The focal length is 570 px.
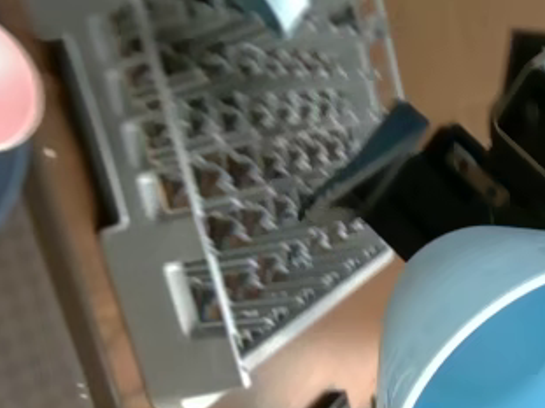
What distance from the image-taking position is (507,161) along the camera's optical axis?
247 mm

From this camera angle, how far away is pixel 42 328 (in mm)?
432

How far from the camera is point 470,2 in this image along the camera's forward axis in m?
0.873

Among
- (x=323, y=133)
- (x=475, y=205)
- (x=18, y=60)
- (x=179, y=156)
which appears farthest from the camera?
(x=323, y=133)

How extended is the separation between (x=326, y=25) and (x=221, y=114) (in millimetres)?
253

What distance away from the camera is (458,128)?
0.276 m

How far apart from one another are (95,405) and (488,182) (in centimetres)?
34.4

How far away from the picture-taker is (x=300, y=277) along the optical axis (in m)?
0.669

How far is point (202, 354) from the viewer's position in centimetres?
45.8

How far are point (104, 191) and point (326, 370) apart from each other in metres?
0.381

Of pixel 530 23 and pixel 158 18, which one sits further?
pixel 530 23

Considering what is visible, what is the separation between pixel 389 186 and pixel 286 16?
1.138 feet

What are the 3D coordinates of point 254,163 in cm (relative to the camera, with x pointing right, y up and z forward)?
(-1.6, 4.3, 64.2)

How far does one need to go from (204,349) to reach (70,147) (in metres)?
0.190

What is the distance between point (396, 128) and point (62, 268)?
0.294 metres

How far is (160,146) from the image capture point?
0.454 m

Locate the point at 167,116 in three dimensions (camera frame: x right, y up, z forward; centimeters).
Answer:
(-7.2, 6.2, 43.0)

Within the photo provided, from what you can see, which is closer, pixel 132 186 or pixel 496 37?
pixel 132 186

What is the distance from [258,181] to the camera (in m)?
0.642

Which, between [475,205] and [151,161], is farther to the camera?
[151,161]

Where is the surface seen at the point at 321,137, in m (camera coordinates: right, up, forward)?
(0.067, 0.087, 0.762)

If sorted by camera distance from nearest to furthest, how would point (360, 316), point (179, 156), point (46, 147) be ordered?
point (179, 156), point (46, 147), point (360, 316)

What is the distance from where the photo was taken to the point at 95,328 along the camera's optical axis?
0.452m
